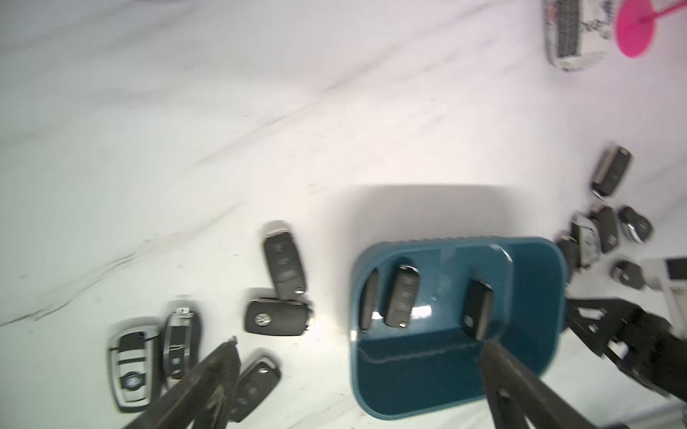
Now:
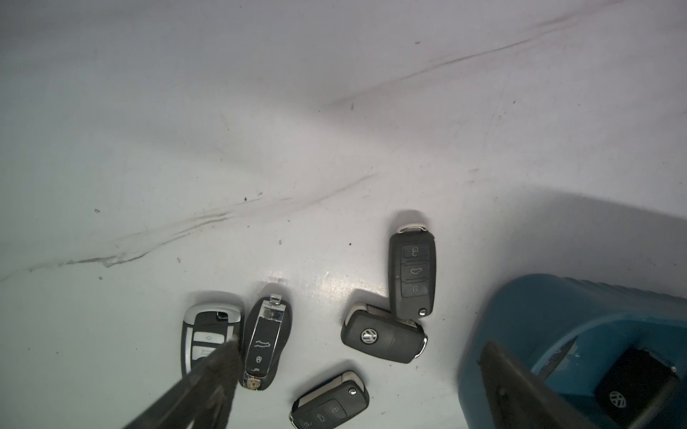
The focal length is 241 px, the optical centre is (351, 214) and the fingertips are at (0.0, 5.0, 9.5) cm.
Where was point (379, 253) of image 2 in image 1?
[258, 256]
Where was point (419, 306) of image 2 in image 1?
[295, 286]
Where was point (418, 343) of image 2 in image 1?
[304, 315]
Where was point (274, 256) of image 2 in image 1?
[178, 278]
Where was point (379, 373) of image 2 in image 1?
[288, 352]
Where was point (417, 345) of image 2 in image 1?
[303, 317]
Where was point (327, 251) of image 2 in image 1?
[219, 265]
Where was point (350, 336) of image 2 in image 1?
[248, 323]
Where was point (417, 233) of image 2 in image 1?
[279, 234]
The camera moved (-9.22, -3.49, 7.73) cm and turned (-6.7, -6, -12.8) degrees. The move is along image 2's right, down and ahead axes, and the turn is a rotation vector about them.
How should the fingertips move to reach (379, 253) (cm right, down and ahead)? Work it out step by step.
Same point in image 1: (258, 256)
Lens distortion: small
Corrected for the turn = (258, 256) rotated by (6.7, 6, 12.8) degrees = (283, 209)
Shift in x = 283 - 379 = -96 px
Pixels from centre = 283 - 351 = -68 px
Depth = (focal length * move right - pixels from centre * move ahead) / shift = (241 * (-9.22) - (-68) * 7.73) / (-96) = (-2222.02 - (-525.64)) / (-96) = -1696.38 / (-96) = 17.7 cm
Right of the camera ≈ 2.0 cm
Down from the camera ≈ 2.6 cm
Offset = (right, down, depth) - fingertips = (2.0, 2.6, 17.7) - (0.0, 5.0, 9.5) = (2.0, -2.4, 8.2) cm
Is that point where the fingertips would close? no
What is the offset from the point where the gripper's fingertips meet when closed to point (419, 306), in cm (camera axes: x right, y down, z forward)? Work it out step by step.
Same point in image 1: (295, 286)
Lens distortion: small
Corrected for the turn = (295, 286) rotated by (6.7, 6, 12.8) degrees = (311, 245)
Shift in x = 311 - 419 = -108 px
Pixels from centre = 311 - 351 = -40 px
Depth = (focal length * move right - pixels from centre * move ahead) / shift = (241 * (-9.22) - (-40) * 7.73) / (-108) = (-2222.02 - (-309.2)) / (-108) = -1912.82 / (-108) = 17.7 cm
Right of the camera ≈ 5.0 cm
Down from the camera ≈ 6.3 cm
Offset = (right, down, depth) - fingertips = (5.0, 6.3, 17.7) - (0.0, 5.0, 9.5) = (5.0, 1.3, 8.2) cm
Is that point where the fingertips would close? no
